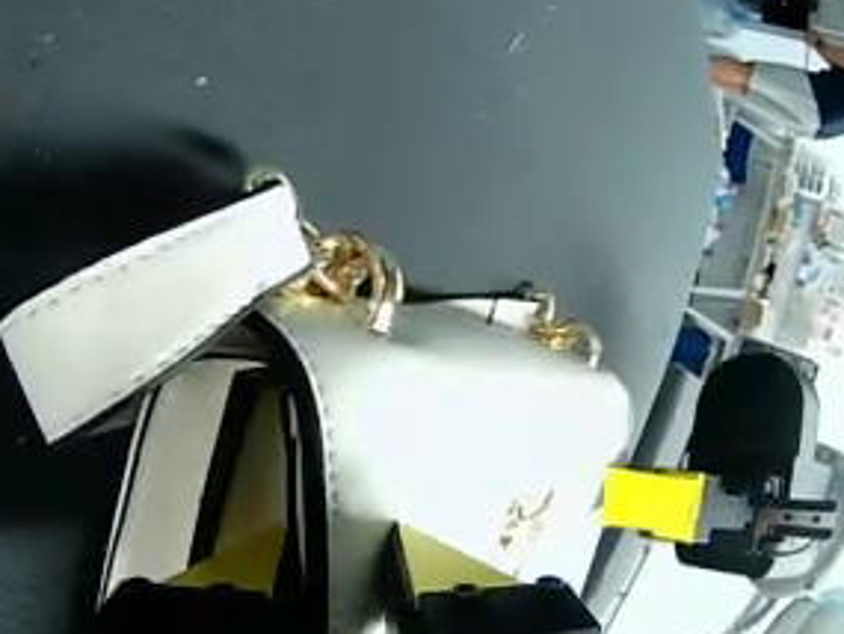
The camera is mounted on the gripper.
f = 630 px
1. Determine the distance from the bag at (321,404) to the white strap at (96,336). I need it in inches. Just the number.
1.4
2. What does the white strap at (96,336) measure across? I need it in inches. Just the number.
0.7
